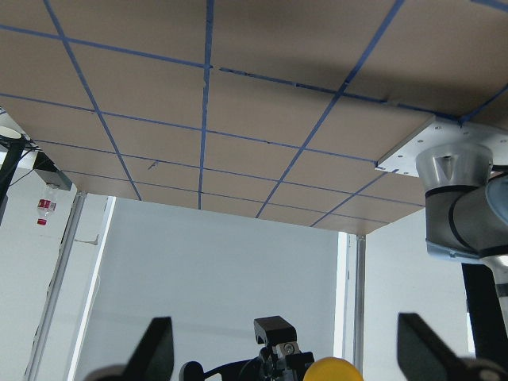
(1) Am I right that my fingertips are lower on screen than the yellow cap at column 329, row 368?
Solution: No.
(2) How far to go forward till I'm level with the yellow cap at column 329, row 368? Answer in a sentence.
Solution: Along the tool axis, the yellow cap at column 329, row 368 sits beyond the tool tip by 0.07 metres.
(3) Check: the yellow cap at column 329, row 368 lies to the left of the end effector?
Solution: No
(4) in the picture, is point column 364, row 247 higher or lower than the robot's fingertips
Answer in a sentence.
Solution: Point column 364, row 247 is higher in the picture.
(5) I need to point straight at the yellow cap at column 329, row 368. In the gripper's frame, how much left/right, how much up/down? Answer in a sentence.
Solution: In the end effector's frame, pointing the fingers straight at the yellow cap at column 329, row 368 calls for a shift of 0.04 metres right and 0.06 metres down.
